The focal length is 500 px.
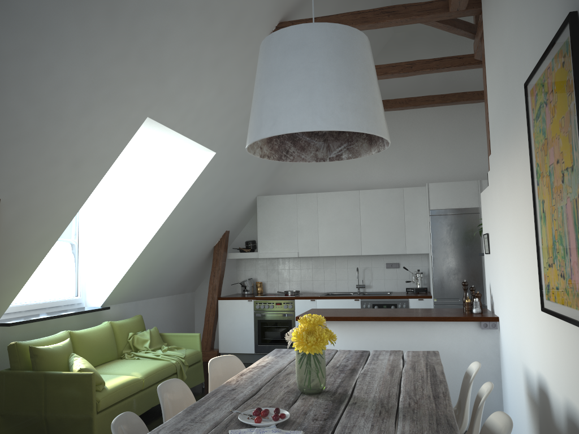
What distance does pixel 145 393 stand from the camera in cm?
445

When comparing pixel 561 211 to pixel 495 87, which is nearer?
pixel 561 211

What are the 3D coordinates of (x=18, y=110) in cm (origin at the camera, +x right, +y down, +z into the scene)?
(-160, -63, 296)

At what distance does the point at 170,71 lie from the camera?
3862 mm

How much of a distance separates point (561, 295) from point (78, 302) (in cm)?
488

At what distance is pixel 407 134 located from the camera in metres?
7.36

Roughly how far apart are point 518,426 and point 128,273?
4082mm

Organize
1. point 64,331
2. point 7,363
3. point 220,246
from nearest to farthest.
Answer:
point 7,363 → point 64,331 → point 220,246

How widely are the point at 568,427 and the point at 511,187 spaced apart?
1.54m

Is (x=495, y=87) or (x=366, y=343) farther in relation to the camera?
(x=366, y=343)

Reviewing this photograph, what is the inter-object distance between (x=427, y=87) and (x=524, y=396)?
204 inches

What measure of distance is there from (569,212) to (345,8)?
14.1 ft

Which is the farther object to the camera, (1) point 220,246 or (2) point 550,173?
(1) point 220,246

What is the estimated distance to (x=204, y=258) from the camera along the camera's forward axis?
24.0 feet

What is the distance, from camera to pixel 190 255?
6791 millimetres

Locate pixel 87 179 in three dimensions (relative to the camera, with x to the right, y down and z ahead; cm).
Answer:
(-158, -29, 391)

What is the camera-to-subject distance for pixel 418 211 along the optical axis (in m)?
6.79

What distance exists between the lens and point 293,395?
2.36m

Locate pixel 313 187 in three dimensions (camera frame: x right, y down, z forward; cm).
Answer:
(37, -44, 764)

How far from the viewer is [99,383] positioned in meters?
3.97

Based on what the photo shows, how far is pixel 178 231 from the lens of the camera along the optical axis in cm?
595

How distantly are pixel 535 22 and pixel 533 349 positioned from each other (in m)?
1.77

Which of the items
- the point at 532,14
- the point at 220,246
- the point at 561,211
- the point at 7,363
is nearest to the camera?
the point at 561,211
